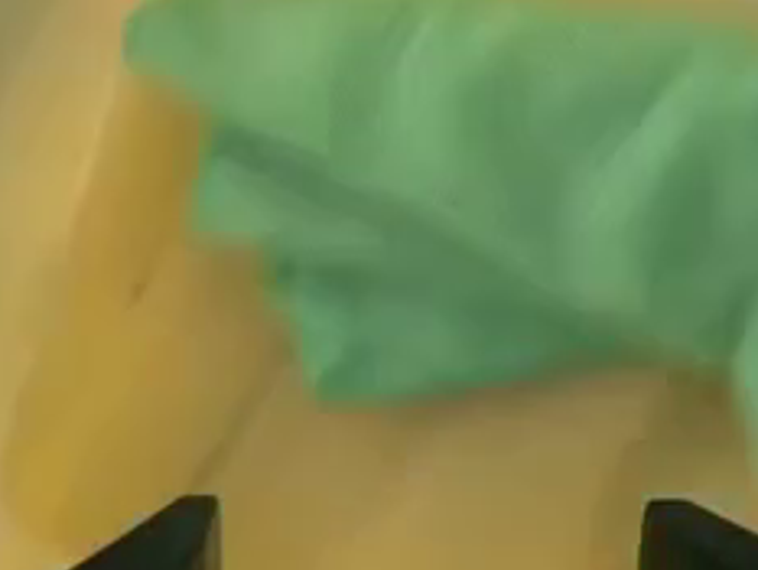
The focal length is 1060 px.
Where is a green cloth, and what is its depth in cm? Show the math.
Pixel: (548, 187)
Opposite edges: (580, 369), (646, 14)
Size in the image = sqrt((646 - 580)**2 + (369 - 14)**2) = 361 px
Physical size ~ 8.3 cm
Distance = focal length * physical size / size in the image = 1060 * 8.3 / 361 = 24.4 cm
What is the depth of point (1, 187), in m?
0.30
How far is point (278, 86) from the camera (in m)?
0.24
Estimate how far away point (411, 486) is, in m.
0.28
